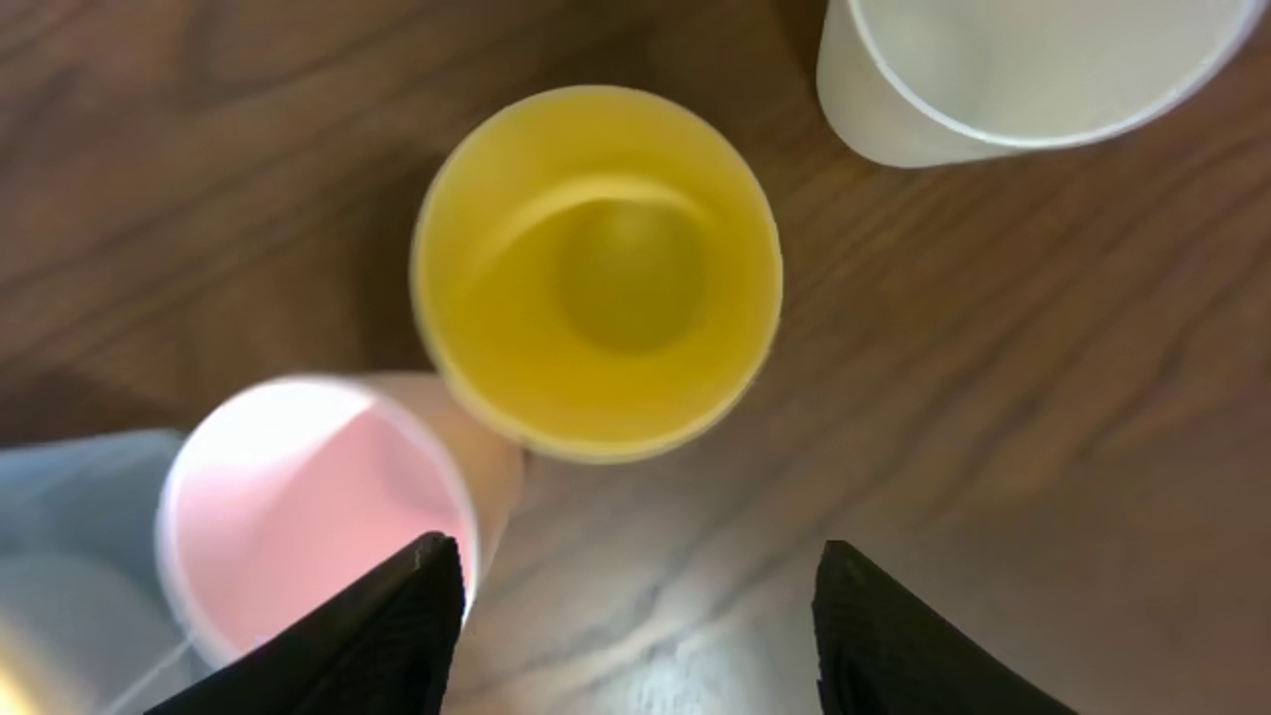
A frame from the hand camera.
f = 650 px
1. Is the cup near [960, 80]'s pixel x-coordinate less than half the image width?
no
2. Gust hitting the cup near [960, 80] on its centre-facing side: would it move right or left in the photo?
right
